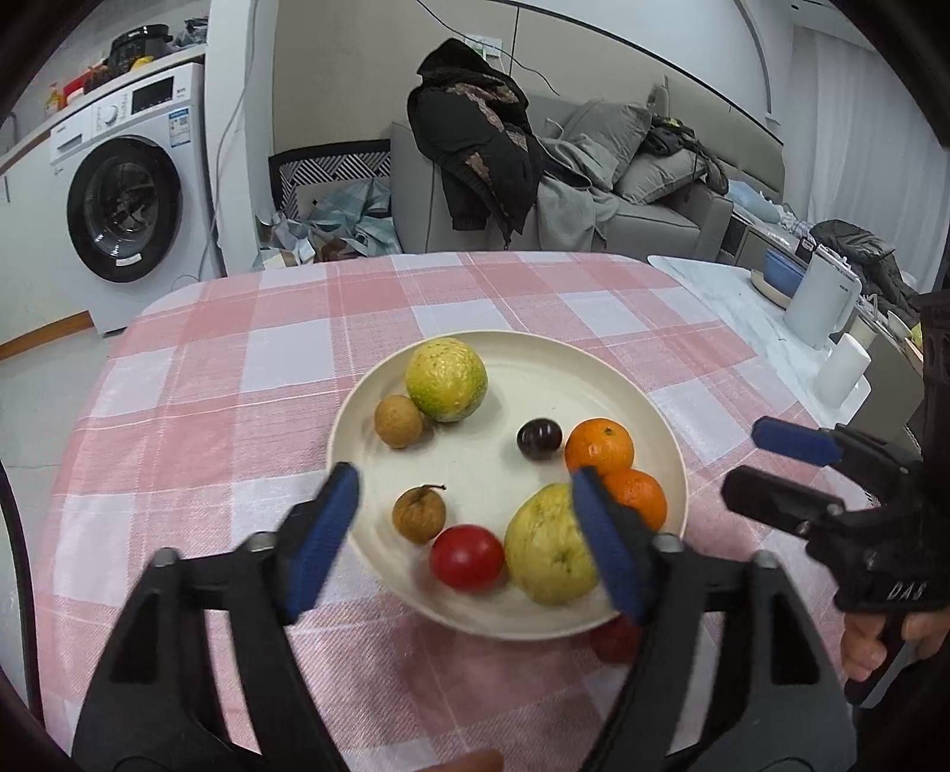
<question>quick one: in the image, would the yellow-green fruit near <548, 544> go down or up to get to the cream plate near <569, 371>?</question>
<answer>Up</answer>
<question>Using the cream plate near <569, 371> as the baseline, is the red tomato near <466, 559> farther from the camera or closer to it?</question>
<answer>Closer</answer>
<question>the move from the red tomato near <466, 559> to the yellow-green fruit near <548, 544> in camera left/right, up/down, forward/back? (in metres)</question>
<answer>0.032 meters right / 0.011 meters up / 0.009 meters back</answer>
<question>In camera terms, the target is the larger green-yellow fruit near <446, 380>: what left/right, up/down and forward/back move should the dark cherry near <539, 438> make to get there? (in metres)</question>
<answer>0.052 meters left / 0.033 meters up / 0.002 meters back</answer>
